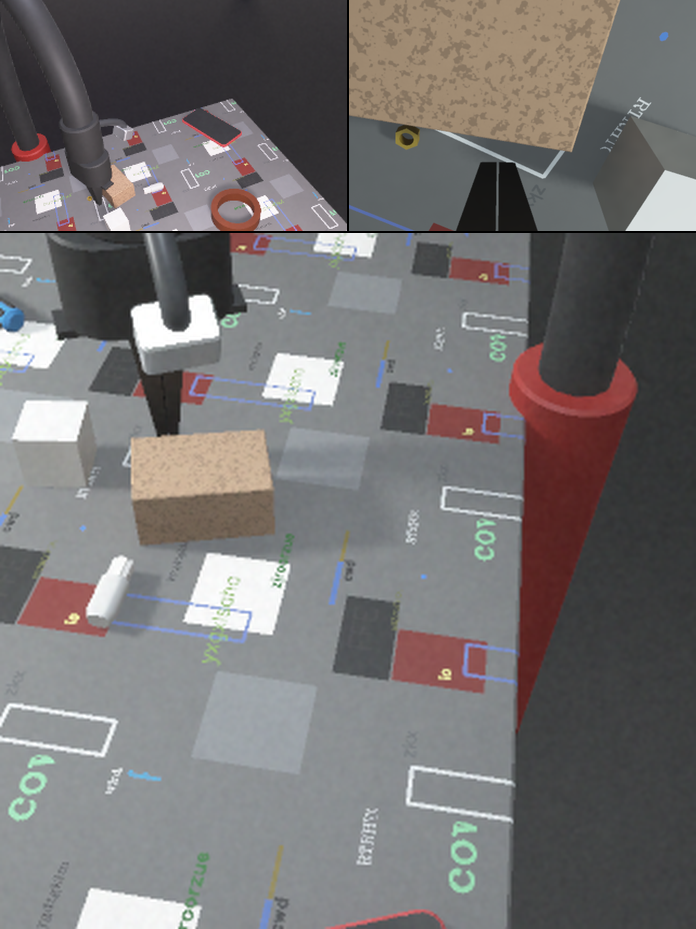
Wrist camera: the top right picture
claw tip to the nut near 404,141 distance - 45 millimetres
